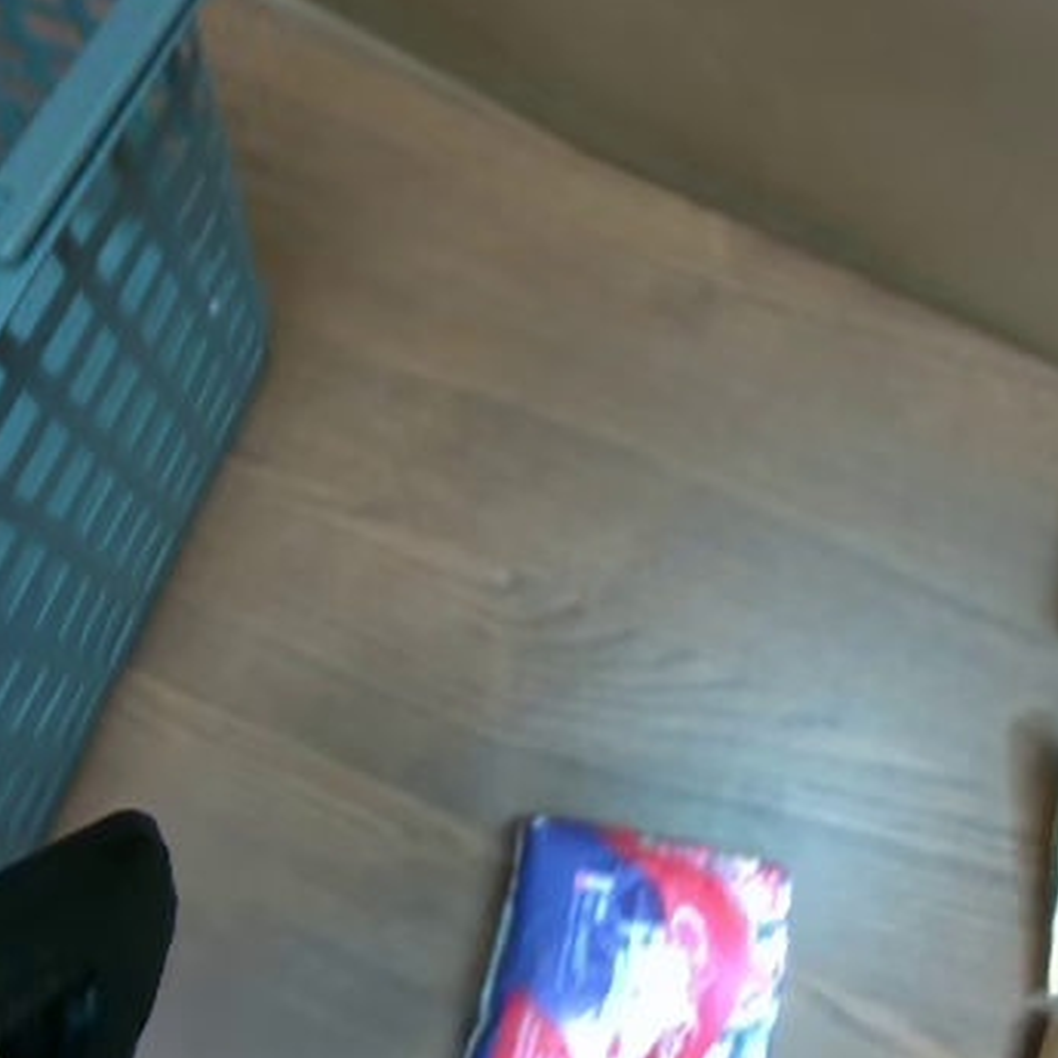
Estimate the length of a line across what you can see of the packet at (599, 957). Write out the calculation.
Real size ≈ 12.3 cm
Edges: (499, 939), (781, 990)
Size in the image = sqrt((781 - 499)^2 + (990 - 939)^2) = 287 px
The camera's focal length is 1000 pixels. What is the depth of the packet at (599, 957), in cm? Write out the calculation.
Distance = focal length * real size / size in the image = 1000 * 12.3 / 287 = 42.9 cm
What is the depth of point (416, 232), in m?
0.580
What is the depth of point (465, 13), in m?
0.564
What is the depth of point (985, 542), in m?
0.566
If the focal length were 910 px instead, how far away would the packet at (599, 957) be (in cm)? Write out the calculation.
Distance = focal length * real size / size in the image = 910 * 12.3 / 287 = 39.0 cm
